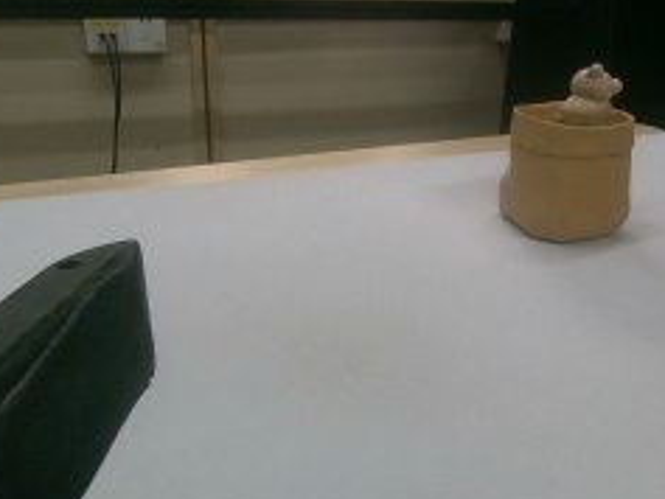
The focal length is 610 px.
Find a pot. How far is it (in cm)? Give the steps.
Location: (571, 169)
Edges: (510, 168), (630, 175)
Size in pixels = sqrt((630 - 510)^2 + (175 - 168)^2) = 120 px
Physical size: about 7.5 cm
Depth = focal length * physical size / size in pixels = 610 * 7.5 / 120 = 38.1 cm
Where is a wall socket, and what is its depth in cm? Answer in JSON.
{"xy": [122, 32], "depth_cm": 133.2}
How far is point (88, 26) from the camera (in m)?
1.300
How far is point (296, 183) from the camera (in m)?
0.455
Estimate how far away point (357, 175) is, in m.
0.478
